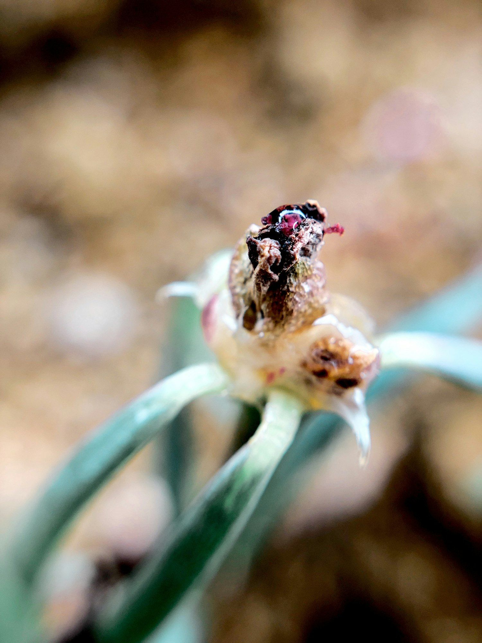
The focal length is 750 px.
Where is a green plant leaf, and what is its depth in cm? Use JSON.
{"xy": [105, 460], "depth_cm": 4.9}
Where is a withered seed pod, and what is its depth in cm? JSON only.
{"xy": [291, 320], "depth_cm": 5.0}
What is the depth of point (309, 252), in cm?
5.0
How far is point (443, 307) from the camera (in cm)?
7.6
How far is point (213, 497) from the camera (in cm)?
4.7
